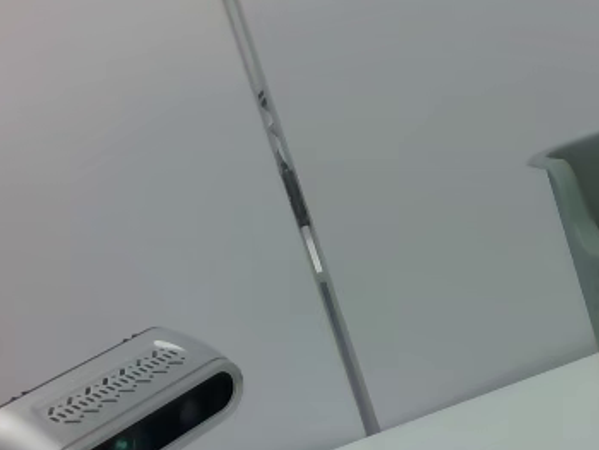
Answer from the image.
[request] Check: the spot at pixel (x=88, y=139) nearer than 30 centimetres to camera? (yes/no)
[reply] no
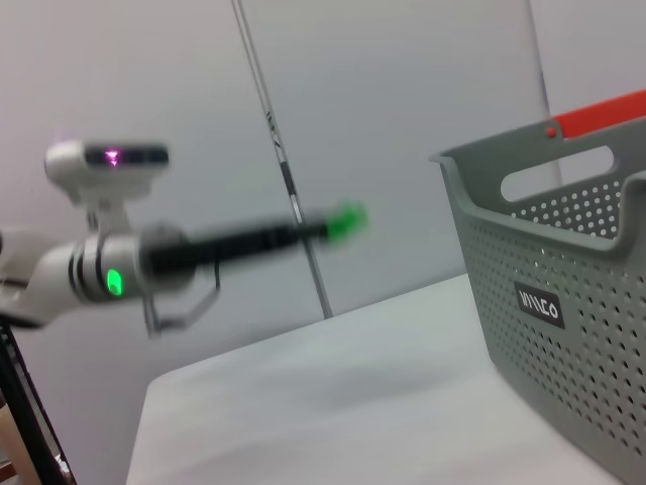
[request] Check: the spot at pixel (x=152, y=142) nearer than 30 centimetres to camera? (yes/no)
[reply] no
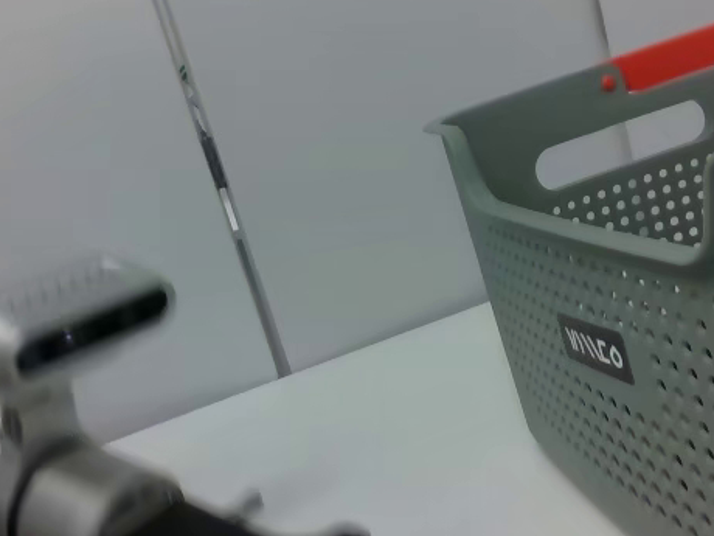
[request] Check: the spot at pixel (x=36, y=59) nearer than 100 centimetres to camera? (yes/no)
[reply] yes
